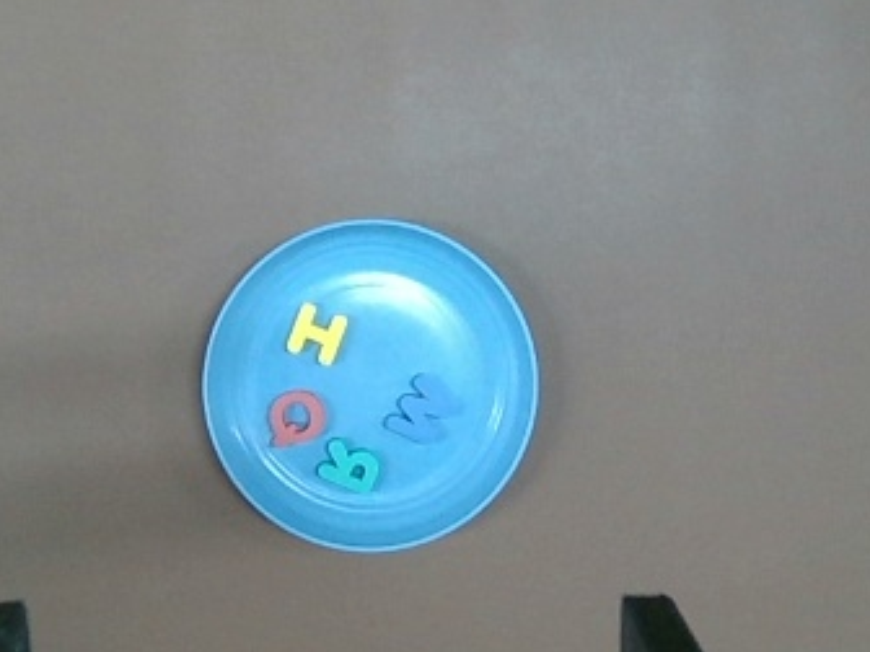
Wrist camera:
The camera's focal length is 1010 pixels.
[INFO] the blue plate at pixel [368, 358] along-axis offset from the jaw tips: 44.1 cm
